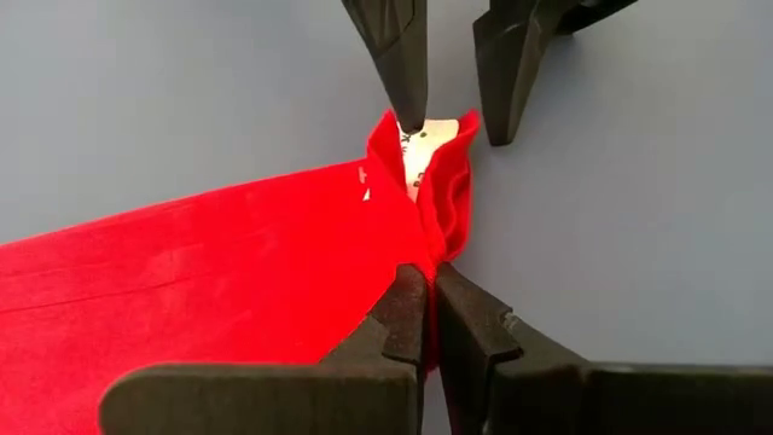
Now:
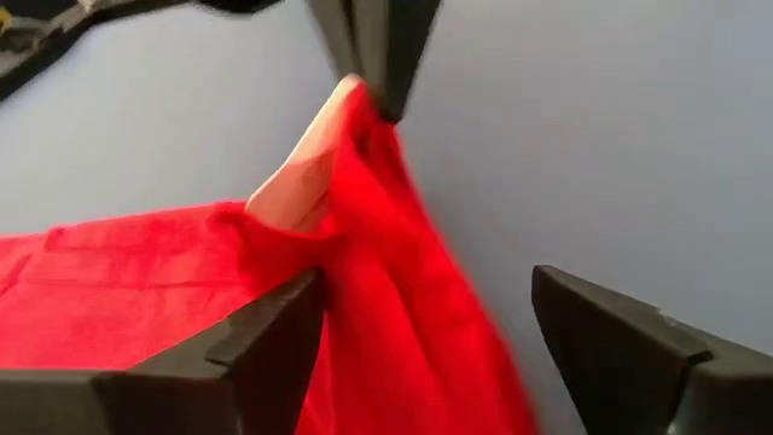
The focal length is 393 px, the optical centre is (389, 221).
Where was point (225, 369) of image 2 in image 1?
on the gripper
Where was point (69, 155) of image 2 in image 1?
out of view
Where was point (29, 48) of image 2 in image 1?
out of view
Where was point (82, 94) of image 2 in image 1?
out of view
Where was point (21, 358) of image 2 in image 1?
out of view
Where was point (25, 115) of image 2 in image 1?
out of view
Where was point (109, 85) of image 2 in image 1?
out of view
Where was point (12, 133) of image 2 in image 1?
out of view
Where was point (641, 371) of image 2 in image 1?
on the gripper
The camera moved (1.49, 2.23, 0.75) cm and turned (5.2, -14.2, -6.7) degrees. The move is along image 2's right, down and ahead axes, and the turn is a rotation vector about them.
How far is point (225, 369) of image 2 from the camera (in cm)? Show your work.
In image 1: it moves with the camera, so can't triangulate
Depth ~ 5.7 cm
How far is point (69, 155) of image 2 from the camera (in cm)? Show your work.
In image 1: out of view, so can't triangulate
Depth ~ 28.0 cm
